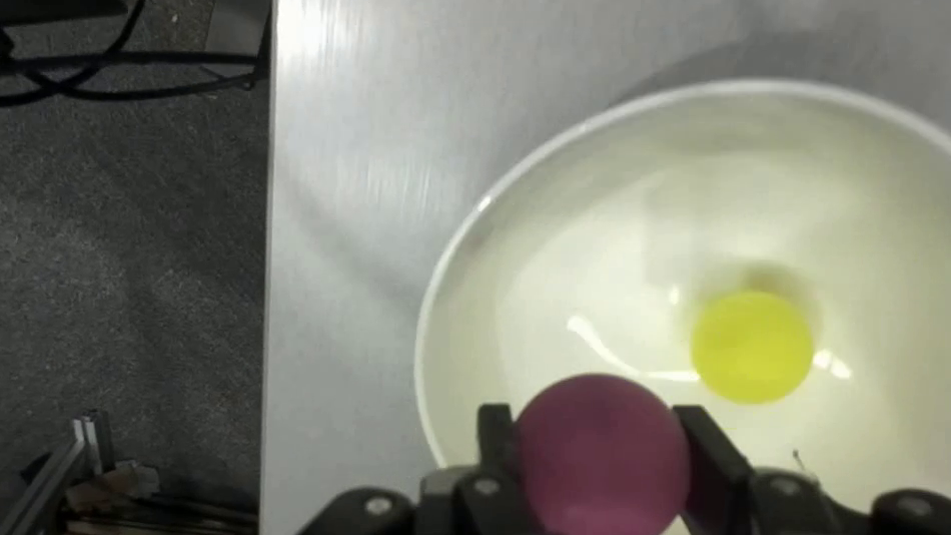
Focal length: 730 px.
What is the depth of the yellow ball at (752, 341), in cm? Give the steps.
Real span ≈ 3.9 cm
Edges: (752, 290), (752, 404)
Span in pixels = 404 − 290 = 114 px
Depth = focal length × real span ÷ span in pixels = 730 × 3.9 ÷ 114 = 25.0 cm
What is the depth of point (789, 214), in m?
0.243
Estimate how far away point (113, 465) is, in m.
1.407
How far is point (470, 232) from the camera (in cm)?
20.5
